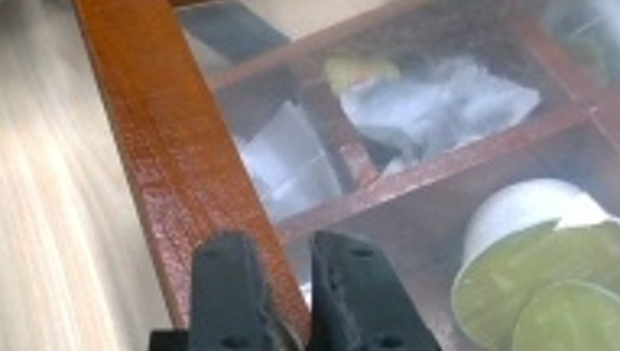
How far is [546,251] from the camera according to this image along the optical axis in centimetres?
18.0

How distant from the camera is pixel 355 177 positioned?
0.609 ft

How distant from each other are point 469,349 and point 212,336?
10.0 centimetres

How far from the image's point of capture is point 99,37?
197mm

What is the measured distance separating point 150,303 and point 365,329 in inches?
7.10

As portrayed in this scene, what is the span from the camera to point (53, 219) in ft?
0.91

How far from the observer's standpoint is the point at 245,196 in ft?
0.56

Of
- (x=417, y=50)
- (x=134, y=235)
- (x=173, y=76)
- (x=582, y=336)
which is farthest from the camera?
(x=134, y=235)

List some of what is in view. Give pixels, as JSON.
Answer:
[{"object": "glass-lidded wooden box", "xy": [157, 105]}]

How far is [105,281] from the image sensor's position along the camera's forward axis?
25.7cm

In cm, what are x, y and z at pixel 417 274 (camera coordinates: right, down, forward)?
(2.5, 2.4, 17.3)

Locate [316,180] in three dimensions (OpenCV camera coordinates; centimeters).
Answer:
(0.1, 0.2, 18.3)

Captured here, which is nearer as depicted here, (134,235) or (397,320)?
(397,320)

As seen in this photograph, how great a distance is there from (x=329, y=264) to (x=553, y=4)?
16.2 centimetres

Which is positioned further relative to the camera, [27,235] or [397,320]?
[27,235]

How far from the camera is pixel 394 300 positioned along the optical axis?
89 millimetres

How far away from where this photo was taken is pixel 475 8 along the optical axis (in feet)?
0.75

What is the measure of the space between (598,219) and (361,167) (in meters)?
0.06
